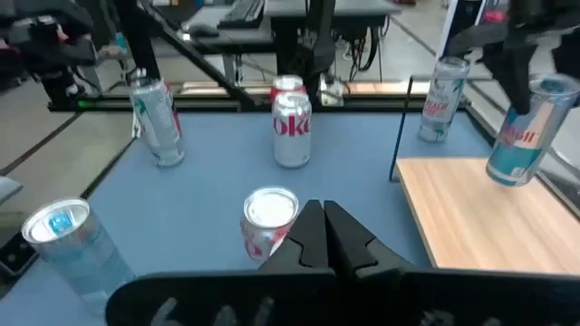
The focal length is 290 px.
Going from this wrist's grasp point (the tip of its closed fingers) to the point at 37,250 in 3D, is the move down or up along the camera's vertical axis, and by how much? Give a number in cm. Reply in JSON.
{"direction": "down", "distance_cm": 5.6}

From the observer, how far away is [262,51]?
40.91 inches

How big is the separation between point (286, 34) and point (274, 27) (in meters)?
0.049

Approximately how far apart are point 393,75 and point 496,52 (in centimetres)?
288.9

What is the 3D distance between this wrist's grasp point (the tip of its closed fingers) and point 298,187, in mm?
383

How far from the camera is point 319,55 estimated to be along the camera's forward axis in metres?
0.600

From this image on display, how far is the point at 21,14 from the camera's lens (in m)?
0.347

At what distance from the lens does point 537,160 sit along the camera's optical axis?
1.155 ft

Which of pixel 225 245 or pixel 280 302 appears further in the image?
pixel 225 245

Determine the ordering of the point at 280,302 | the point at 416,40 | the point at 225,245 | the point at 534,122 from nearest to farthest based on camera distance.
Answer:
the point at 280,302
the point at 534,122
the point at 225,245
the point at 416,40

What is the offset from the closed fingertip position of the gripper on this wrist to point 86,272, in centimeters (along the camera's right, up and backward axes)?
(-21.0, -8.5, -17.0)

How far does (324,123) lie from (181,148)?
0.307 meters

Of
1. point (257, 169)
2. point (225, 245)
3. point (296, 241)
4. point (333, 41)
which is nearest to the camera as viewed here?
point (296, 241)

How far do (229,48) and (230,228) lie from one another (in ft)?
2.552

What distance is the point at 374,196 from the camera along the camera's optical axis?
0.472m

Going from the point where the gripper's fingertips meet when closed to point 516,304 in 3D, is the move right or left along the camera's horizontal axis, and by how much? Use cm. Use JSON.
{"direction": "right", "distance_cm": 1.8}

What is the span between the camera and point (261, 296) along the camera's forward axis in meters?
0.036

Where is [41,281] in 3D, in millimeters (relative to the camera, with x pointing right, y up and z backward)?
(-316, -146, -363)

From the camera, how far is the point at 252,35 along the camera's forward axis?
3.387ft

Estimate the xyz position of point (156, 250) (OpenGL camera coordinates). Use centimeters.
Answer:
(-18.7, -11.7, -39.8)

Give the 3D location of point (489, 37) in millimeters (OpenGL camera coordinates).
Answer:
(204, 132, -302)

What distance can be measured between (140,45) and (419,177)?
59.8cm

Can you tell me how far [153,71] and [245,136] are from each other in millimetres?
256

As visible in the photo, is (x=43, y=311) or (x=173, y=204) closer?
(x=43, y=311)

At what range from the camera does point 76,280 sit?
0.280 metres

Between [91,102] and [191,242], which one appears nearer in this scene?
[191,242]

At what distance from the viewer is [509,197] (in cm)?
40.1
